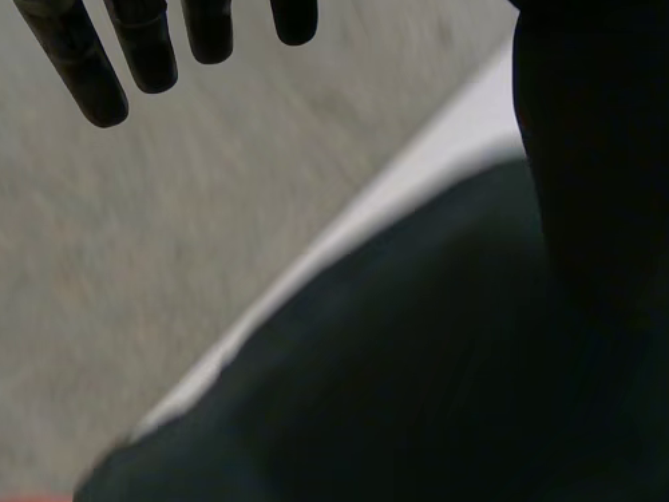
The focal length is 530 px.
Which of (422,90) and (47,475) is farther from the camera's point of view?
(422,90)

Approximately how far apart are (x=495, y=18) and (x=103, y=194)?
53.9 cm

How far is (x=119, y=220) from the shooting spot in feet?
1.698

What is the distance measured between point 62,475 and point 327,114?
47.2 centimetres

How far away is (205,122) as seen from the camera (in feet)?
1.788

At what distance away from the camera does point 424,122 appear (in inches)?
25.86

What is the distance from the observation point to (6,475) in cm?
49.3

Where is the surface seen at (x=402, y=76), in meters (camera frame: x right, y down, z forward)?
(0.082, -0.213, 0.639)

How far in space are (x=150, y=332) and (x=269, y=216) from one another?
0.581 ft

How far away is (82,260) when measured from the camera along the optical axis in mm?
506

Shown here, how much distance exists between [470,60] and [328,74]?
0.203 m

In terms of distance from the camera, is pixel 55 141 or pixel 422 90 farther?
pixel 422 90

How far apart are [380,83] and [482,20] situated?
0.580 feet

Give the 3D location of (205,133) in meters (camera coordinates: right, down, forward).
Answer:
(-0.137, -0.125, 0.546)

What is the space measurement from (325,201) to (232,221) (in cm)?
11.3

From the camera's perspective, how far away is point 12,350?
19.15 inches

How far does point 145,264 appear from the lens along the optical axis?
531 millimetres

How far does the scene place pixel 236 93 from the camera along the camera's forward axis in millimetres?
556

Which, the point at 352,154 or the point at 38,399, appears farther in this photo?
the point at 352,154

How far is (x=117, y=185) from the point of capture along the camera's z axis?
1.685 ft

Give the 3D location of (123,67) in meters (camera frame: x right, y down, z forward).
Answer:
(-0.209, -0.182, 0.505)
